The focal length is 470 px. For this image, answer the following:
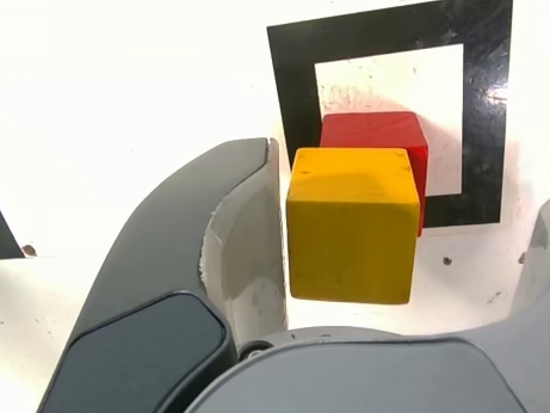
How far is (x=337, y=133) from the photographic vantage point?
18.9 cm

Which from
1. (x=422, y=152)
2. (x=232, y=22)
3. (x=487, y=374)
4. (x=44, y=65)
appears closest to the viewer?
(x=487, y=374)

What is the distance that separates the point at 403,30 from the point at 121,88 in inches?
5.10

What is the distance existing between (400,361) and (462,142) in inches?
6.76

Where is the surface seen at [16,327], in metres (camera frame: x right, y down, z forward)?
(-0.175, 0.082, 0.314)

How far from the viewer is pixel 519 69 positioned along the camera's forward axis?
18.9cm

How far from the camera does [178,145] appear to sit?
0.228 m

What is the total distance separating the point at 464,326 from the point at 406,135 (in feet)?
0.449

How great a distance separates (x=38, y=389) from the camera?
0.347 metres

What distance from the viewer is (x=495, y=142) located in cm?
20.6

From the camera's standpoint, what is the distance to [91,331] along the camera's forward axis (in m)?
0.071

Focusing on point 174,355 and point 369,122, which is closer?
point 174,355

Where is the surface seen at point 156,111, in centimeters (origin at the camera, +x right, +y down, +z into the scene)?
(-5.6, -4.5, 22.0)

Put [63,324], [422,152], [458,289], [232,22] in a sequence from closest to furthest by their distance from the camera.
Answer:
[422,152] → [232,22] → [458,289] → [63,324]

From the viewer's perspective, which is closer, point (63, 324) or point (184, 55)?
point (184, 55)

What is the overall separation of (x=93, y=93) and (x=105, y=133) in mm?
20

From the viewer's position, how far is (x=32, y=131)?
9.24 inches

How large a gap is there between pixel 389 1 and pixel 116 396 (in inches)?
6.85

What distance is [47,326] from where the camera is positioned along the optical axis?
309 mm

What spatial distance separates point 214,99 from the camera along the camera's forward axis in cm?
21.3

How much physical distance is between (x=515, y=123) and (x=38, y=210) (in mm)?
248

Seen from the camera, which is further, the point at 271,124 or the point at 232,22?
the point at 271,124

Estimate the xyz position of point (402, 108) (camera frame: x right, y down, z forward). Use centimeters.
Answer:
(5.6, -4.3, 20.3)
